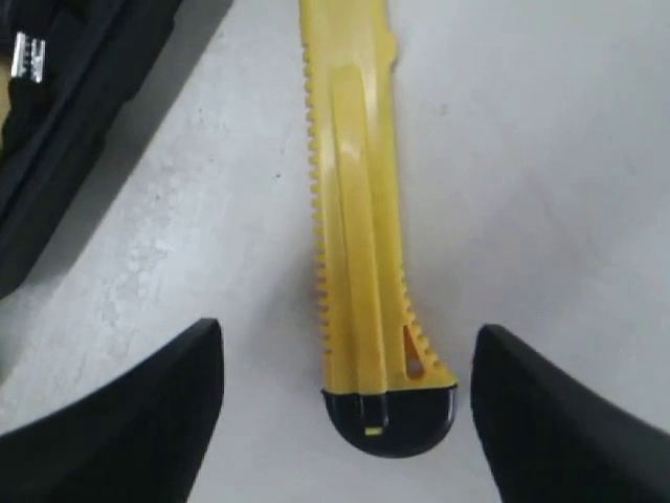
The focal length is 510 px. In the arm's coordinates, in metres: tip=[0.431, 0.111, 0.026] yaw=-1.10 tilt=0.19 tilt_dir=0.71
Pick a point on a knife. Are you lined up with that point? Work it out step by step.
Knife: at (356, 210)
Where the gripper would land: (342, 340)
Offset right in the image ≈ 0.002 m
Offset up in the image ≈ 0.036 m
Image right, in the arm's axes = (cos(yaw), sin(yaw)) = (cos(-1.10), sin(-1.10)) = (0.454, -0.891)
Image up, in the arm's axes = (-sin(yaw), cos(yaw)) = (0.891, 0.454)
Move = offset right * image right + offset up * image up = 0.002 * (0.454, -0.891) + 0.036 * (0.891, 0.454) = (0.033, 0.015) m
Target = tip + move = (0.431, 0.111) + (0.033, 0.015) = (0.464, 0.126) m
Distance to move = sqrt(0.033^2 + 0.015^2) = 0.036 m
Lined up (within 0.02 m)? 0.036 >= 0.02, so no
